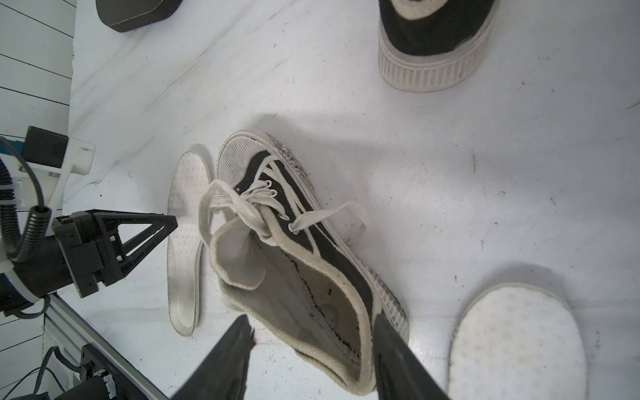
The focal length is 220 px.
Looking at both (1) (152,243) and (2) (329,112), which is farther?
(1) (152,243)

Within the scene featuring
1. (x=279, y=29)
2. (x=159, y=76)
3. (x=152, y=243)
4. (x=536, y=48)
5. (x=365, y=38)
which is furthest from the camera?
(x=159, y=76)

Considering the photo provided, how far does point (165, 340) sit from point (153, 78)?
14.43 inches

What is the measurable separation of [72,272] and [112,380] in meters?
0.30

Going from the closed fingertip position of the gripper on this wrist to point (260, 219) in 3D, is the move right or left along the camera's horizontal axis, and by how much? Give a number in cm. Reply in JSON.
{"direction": "left", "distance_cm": 3.3}

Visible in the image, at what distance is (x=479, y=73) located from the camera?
170mm

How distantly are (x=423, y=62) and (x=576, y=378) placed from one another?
21.8cm

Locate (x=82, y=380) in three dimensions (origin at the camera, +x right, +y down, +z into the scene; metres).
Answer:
(-0.420, 0.311, 0.410)

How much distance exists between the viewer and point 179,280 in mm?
315

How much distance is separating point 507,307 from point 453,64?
0.16 metres

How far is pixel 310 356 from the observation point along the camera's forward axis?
0.15m

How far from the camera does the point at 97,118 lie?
416mm

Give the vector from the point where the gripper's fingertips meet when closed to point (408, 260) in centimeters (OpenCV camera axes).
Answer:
(8.2, -0.2, 9.6)

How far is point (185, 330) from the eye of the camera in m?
0.31

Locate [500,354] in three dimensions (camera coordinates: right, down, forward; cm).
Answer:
(13.8, 10.5, 16.2)

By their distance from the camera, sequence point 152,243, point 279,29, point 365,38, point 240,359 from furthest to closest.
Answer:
point 152,243
point 279,29
point 365,38
point 240,359

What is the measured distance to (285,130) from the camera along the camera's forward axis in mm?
243

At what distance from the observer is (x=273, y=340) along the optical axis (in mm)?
248

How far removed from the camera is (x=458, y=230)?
0.18m

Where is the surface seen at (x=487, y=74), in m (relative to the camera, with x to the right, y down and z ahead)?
(0.133, -0.088, 0.169)

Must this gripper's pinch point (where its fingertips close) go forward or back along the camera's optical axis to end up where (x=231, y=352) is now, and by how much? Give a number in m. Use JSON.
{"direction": "back", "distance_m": 0.021}

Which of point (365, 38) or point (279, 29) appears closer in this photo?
point (365, 38)

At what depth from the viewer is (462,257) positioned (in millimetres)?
175

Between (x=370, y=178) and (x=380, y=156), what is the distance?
20 millimetres

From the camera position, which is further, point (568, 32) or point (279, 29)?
point (279, 29)

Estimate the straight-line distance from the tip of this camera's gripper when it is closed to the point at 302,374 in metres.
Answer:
0.18

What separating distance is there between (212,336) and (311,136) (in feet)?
0.87
